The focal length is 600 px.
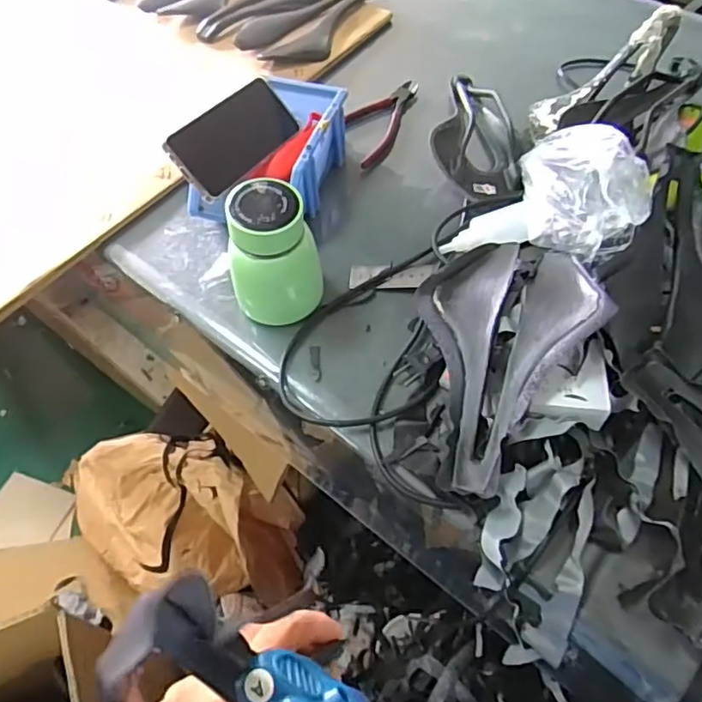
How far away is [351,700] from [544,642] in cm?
29.0

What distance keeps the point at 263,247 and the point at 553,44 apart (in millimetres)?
575

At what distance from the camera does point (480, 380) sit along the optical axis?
0.497 metres

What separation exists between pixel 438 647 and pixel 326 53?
735 mm

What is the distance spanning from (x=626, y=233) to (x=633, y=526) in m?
0.248

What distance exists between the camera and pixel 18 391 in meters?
1.527

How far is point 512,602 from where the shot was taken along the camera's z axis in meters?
0.439

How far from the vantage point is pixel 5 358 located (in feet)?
5.087

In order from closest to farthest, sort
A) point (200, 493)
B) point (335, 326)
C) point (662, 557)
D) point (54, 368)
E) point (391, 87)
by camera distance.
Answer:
point (662, 557) < point (335, 326) < point (391, 87) < point (200, 493) < point (54, 368)

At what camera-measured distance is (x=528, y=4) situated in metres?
0.882

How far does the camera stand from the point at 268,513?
3.503ft

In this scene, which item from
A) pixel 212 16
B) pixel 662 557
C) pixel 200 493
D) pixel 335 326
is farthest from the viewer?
pixel 200 493

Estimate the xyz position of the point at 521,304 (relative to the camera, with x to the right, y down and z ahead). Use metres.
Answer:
(0.145, -0.040, 0.515)

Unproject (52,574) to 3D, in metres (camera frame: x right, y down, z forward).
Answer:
(-0.623, 0.466, 1.270)

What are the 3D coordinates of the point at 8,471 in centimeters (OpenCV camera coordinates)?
(-82.1, 28.8, 144.5)

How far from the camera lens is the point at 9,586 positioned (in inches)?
49.37

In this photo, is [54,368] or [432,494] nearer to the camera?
[432,494]

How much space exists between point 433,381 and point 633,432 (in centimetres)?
16.4

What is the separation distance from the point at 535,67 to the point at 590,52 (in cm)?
8.1

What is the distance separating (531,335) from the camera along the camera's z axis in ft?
1.613

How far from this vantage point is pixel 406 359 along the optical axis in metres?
0.524

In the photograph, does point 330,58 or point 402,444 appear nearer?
point 402,444

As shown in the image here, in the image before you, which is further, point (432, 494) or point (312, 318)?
point (312, 318)
